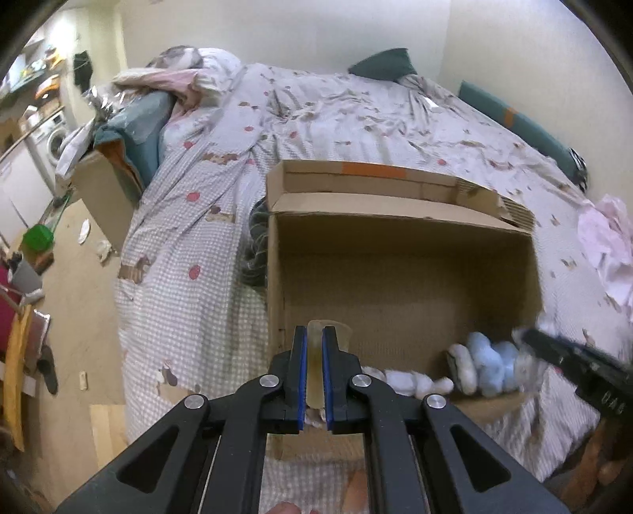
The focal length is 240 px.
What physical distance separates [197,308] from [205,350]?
5.6cm

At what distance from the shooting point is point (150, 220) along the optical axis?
14.03 inches

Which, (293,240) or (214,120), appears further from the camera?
(214,120)

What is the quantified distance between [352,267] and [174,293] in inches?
9.31

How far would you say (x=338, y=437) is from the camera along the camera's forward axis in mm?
167

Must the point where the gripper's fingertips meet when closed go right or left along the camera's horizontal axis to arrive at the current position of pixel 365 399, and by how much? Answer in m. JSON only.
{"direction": "right", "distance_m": 0.017}

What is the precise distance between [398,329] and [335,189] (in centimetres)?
21.1

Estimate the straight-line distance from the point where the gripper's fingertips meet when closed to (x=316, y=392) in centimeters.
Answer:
3.5

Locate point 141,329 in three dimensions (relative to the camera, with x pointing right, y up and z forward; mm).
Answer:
(-234, -82, 265)

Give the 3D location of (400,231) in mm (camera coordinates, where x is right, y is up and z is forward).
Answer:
(76, 34, 204)

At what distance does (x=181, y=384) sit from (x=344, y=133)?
660 mm

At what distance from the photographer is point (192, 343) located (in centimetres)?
25.2

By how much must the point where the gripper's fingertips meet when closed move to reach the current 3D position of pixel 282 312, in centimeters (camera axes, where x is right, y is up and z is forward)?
(-3.1, -0.8, 10.9)

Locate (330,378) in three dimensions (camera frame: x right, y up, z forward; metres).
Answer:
(0.006, -0.039, 0.082)

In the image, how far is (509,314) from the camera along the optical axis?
0.229m

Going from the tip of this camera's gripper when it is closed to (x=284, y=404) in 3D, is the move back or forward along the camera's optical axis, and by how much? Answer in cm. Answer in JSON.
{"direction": "back", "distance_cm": 5.9}

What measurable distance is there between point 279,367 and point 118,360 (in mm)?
990

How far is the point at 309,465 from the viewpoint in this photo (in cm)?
18.3

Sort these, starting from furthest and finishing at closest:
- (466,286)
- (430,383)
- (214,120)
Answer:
(214,120) > (466,286) > (430,383)

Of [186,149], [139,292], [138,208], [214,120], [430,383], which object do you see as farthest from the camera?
[214,120]

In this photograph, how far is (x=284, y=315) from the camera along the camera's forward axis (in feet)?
0.844

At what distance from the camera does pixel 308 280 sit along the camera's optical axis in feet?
0.882

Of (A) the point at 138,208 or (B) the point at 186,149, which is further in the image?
(B) the point at 186,149

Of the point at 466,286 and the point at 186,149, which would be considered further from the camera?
the point at 186,149

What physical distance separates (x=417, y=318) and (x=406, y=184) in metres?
0.206

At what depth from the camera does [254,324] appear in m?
0.276

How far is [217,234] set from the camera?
1.163ft
